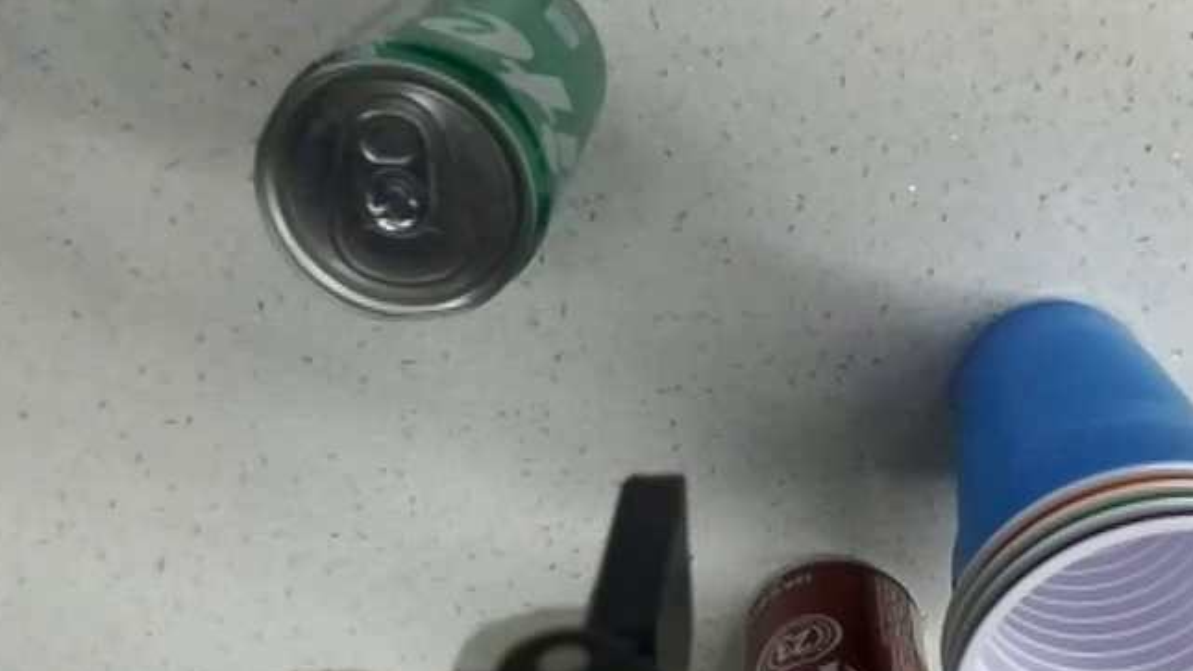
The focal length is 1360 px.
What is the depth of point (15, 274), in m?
0.391
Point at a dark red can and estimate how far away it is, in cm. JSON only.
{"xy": [831, 631], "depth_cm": 40.2}
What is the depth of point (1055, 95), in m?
0.367
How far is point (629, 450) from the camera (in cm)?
41.8
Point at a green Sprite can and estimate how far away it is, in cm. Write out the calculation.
Pixel: (437, 119)
Edges: (354, 36), (536, 253)
Span in pixels = sqrt((536 - 354)**2 + (253 - 36)**2) = 283 px
True span ~ 5.3 cm
Distance from the camera = focal length * true span / span in pixels = 1360 * 5.3 / 283 = 25.5 cm
